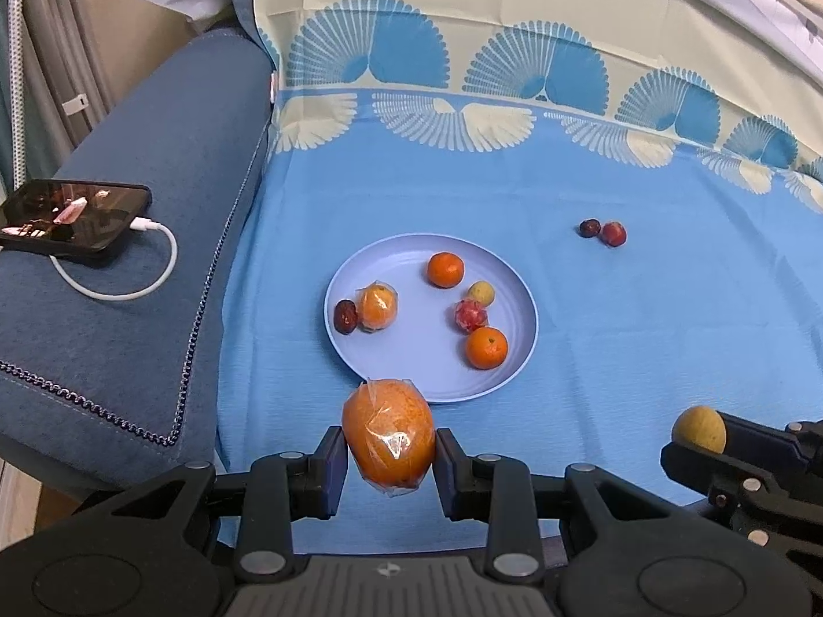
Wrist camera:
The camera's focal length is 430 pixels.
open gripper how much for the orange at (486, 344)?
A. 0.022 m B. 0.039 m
B. 0.039 m

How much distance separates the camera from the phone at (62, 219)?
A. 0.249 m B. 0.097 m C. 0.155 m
A. 0.249 m

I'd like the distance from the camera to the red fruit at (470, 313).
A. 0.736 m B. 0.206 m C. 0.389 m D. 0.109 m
C. 0.389 m

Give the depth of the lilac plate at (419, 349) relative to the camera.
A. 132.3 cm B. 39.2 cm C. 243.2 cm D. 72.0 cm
B. 39.2 cm

